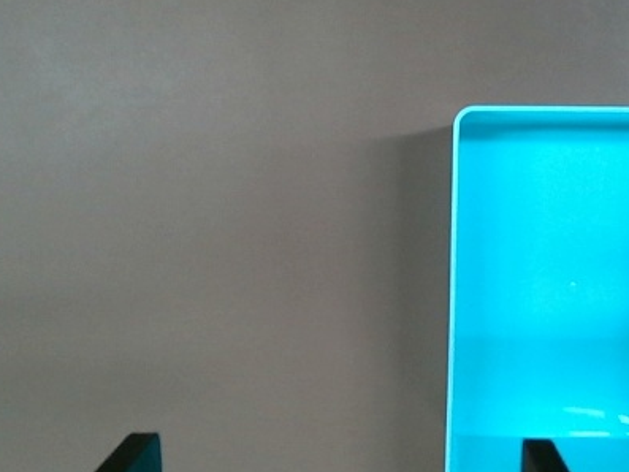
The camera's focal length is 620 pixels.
Prompt: Estimate how far from the lens the spot at pixel (587, 102) is. A rough figure will do.
Response: ~51 centimeters.

Prompt: Tell me how far it is between the spot at pixel (587, 102) and the spot at pixel (219, 319). A rough figure will do.
Response: ~39 centimeters.

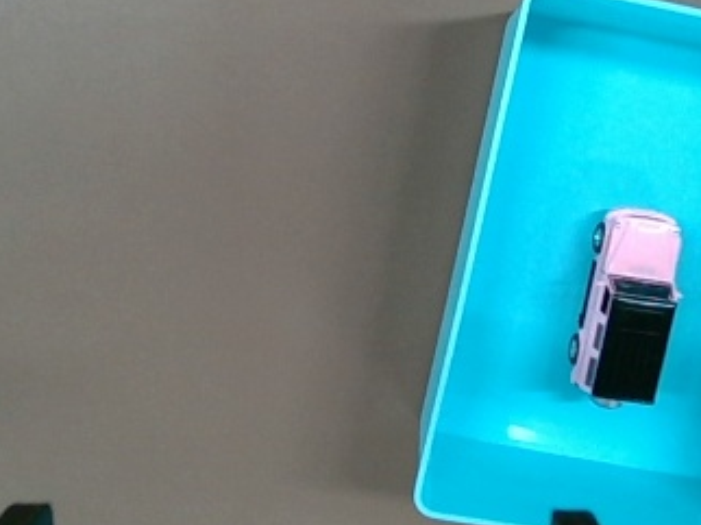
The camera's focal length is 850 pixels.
Prompt: Estimate how far from the lens the spot at pixel (236, 517) is. A rough figure will do.
Response: ~63 centimeters.

Prompt: Tell me how far it is between the spot at pixel (236, 517) and the spot at pixel (1, 66). A rough figure will do.
Response: ~36 centimeters.

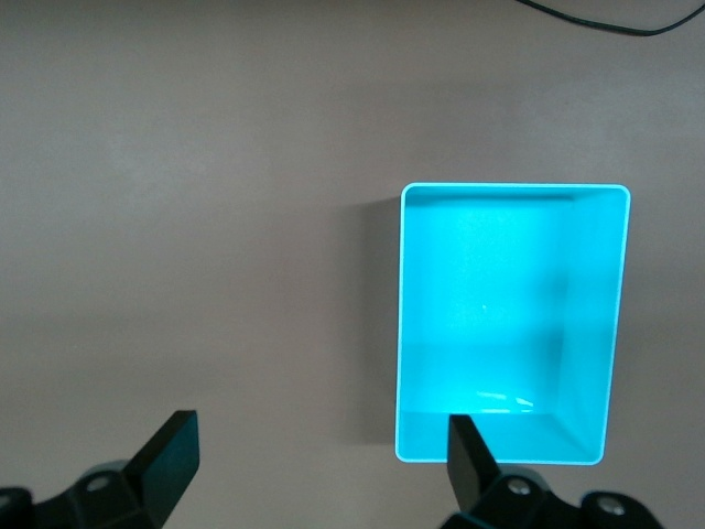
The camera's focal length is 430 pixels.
Prompt: Estimate how far from the lens the spot at pixel (51, 423) is. A rough figure will do.
Response: ~61 centimeters.

Prompt: Tell me how far it is between the spot at pixel (632, 272) and the spot at pixel (207, 129). A rough figure will do.
Response: ~58 centimeters.

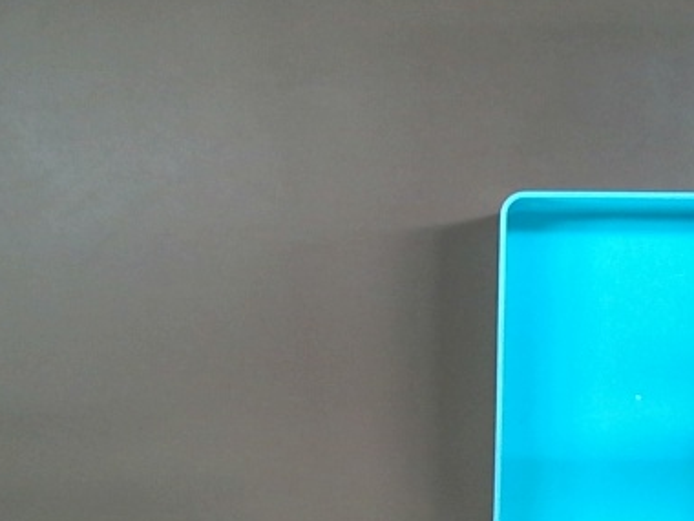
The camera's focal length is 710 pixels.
Prompt: Estimate how far from the lens the spot at pixel (601, 79) is. A rough figure will do.
Response: ~53 centimeters.

Prompt: Tell me how far it is between the spot at pixel (181, 4) and the spot at pixel (106, 145). A rough figure will do.
Response: ~12 centimeters.

